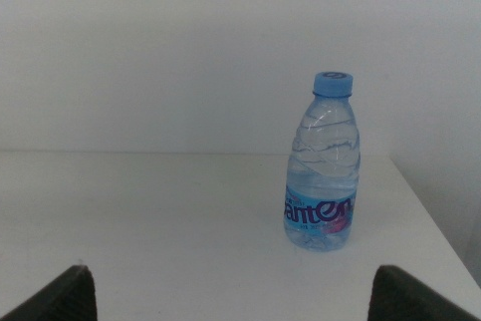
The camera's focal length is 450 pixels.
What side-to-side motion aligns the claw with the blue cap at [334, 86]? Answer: 9.7 cm right, roughly.
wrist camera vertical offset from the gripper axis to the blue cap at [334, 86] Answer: Roughly 1.3 cm up.
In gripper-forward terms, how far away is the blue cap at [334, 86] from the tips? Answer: Something like 28.2 cm.
